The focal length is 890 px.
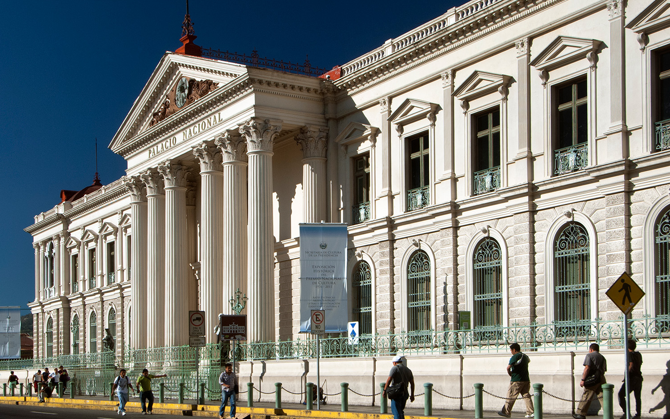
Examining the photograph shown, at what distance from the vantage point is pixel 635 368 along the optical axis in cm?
1856

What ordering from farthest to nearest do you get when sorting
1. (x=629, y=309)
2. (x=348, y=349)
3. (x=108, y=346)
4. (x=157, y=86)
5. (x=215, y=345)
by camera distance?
(x=108, y=346) > (x=157, y=86) > (x=215, y=345) > (x=348, y=349) > (x=629, y=309)

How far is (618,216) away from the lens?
24.2 m

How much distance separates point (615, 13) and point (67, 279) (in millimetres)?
50153

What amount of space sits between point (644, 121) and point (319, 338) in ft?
36.2

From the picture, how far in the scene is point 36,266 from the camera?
2805 inches

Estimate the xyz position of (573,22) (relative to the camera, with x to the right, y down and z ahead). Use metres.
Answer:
(7.00, -5.49, 26.35)

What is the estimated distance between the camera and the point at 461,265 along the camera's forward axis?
3003 centimetres

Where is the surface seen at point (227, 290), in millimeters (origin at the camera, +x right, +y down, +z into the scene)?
(-4417, 3327, 36562)

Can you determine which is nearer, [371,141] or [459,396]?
[459,396]

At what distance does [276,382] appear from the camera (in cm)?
2642

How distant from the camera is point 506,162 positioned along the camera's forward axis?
28.3 metres

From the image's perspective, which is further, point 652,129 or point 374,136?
point 374,136

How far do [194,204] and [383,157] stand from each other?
52.3ft

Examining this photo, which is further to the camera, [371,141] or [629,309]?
[371,141]

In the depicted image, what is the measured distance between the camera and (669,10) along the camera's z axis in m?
23.4

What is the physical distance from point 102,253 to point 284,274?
25.2m

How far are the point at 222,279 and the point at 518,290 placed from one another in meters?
15.0

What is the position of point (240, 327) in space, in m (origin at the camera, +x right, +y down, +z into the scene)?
(-3.29, 4.09, 30.82)

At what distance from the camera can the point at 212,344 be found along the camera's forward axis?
1347 inches

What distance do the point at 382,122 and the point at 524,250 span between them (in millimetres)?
8972

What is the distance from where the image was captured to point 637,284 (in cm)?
2323

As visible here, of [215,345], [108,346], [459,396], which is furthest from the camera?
[108,346]
